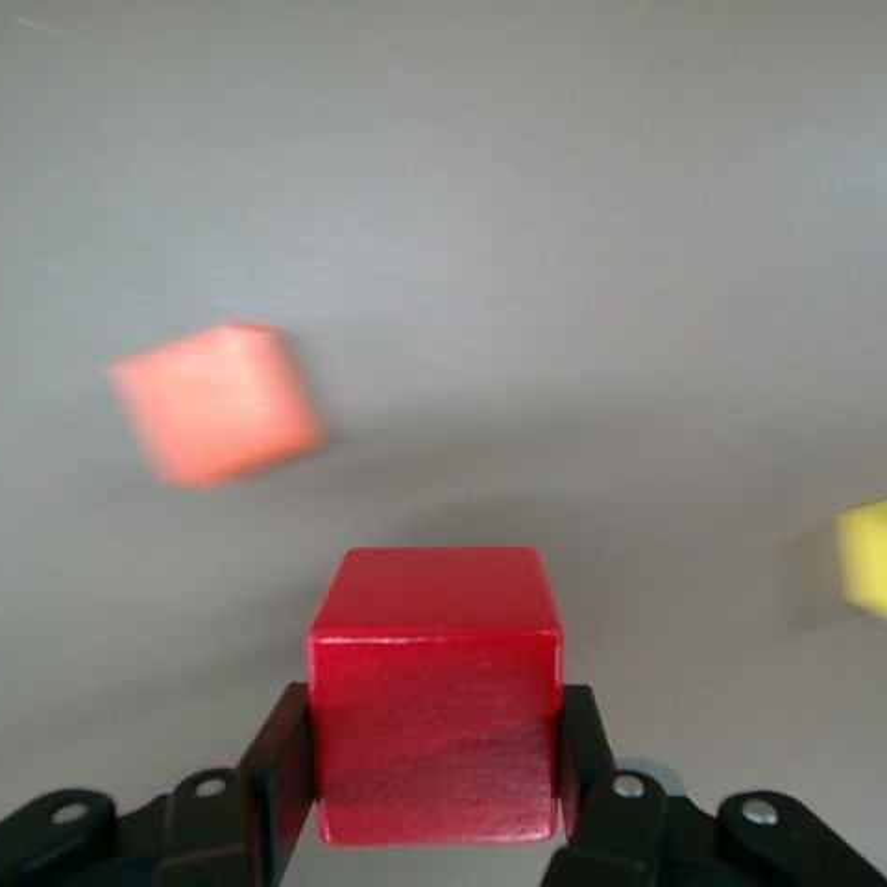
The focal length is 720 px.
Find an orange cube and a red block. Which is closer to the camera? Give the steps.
Orange cube: at (215, 401), depth ≈ 27.2 cm
Red block: at (433, 642), depth ≈ 14.5 cm
Comparison: 14.5 < 27.2
Answer: red block
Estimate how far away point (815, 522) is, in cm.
36.8
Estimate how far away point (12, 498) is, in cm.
30.5
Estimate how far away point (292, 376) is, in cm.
31.7
